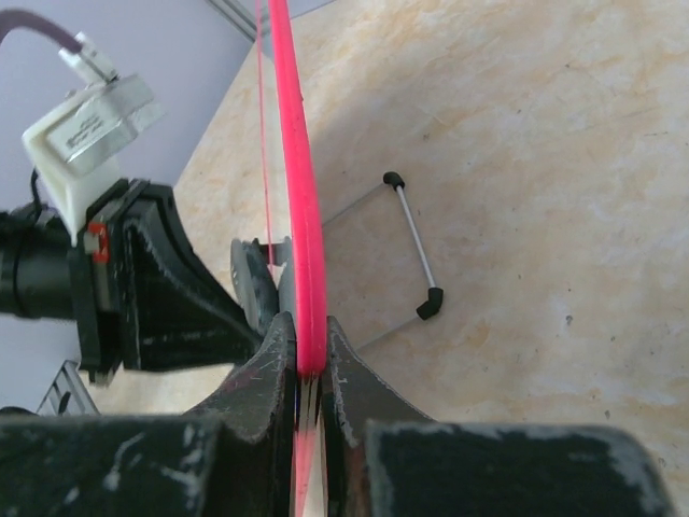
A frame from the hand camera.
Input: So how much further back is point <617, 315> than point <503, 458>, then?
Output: Approx. 22.9 cm
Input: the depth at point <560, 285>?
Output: Approx. 29.0 cm
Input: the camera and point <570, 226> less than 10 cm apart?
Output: No
